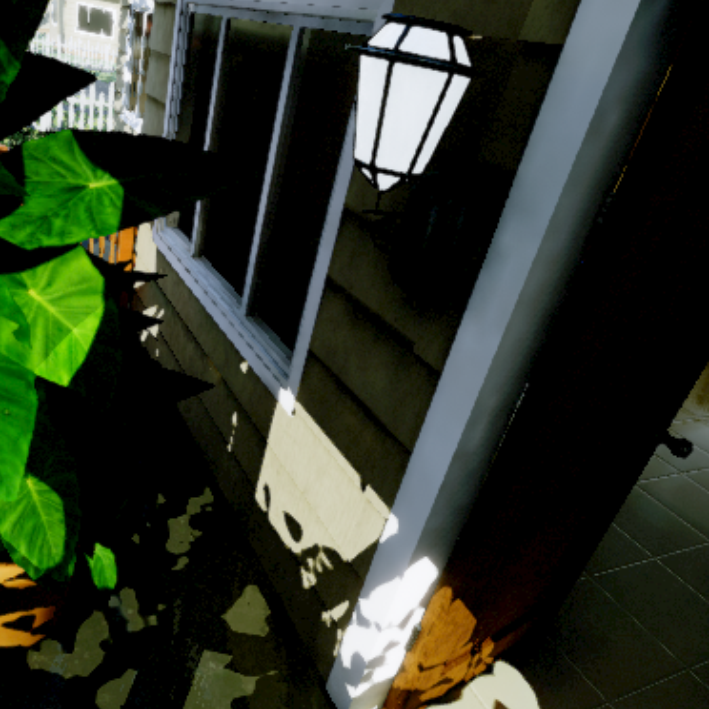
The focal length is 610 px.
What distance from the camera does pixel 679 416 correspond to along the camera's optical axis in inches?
203

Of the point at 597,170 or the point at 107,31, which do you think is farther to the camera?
the point at 107,31

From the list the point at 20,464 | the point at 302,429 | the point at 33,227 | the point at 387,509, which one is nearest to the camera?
the point at 20,464

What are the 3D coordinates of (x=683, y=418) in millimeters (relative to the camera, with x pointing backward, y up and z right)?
(-5128, -501, 2464)

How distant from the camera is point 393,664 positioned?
197 cm

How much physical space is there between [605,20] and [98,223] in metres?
0.99

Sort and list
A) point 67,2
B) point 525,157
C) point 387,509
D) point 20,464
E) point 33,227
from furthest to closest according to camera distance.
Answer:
point 67,2 → point 387,509 → point 525,157 → point 33,227 → point 20,464

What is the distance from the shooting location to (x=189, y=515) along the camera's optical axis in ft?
8.64

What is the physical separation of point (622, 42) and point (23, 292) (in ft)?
3.66

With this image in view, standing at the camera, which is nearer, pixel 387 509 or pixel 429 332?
pixel 429 332

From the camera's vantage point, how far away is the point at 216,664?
203 cm

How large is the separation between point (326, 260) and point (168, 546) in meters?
1.36

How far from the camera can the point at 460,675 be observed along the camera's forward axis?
221 cm

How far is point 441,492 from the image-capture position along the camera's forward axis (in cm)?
162

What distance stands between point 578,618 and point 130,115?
24.1ft

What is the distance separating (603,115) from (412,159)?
1.16 feet

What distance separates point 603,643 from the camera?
8.83 feet

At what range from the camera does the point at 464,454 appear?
62.4 inches

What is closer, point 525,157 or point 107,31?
point 525,157

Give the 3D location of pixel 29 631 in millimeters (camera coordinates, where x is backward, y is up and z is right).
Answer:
(-1819, -905, -1056)

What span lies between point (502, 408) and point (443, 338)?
224 mm

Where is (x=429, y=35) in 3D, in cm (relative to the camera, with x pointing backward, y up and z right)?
(-124, 62, 14)

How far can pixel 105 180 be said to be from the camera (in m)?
0.90
